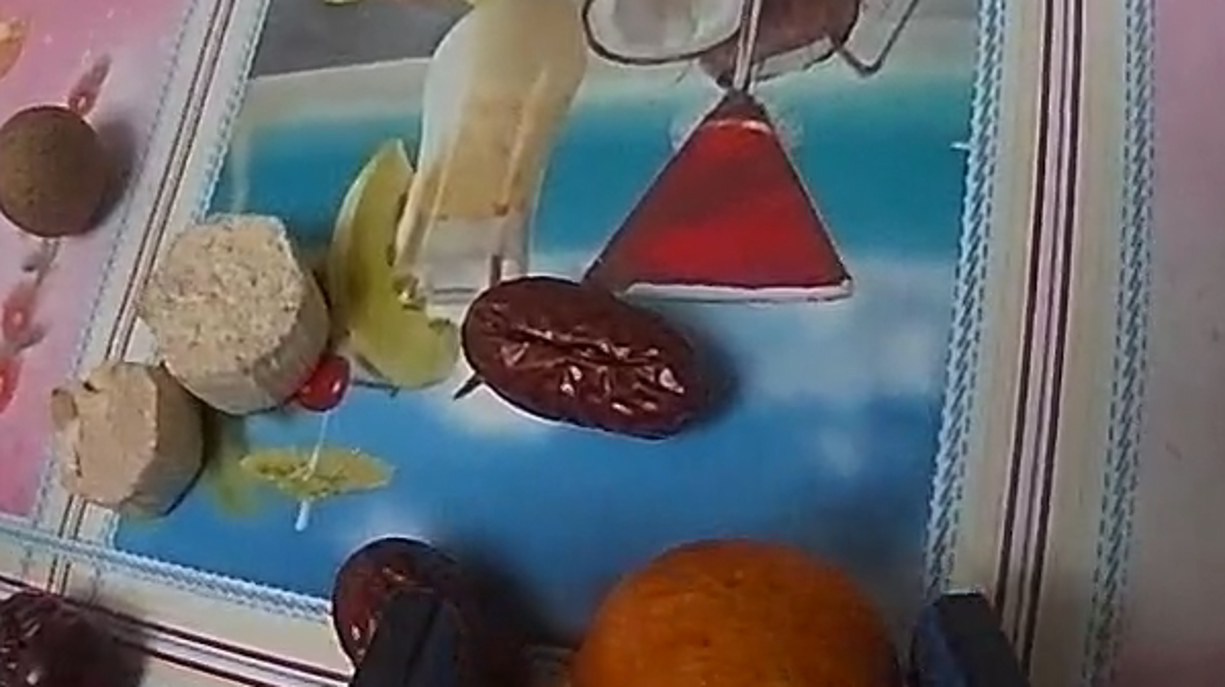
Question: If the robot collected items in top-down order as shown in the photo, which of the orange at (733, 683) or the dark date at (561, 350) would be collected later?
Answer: the orange

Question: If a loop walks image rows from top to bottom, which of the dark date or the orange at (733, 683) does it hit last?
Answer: the orange

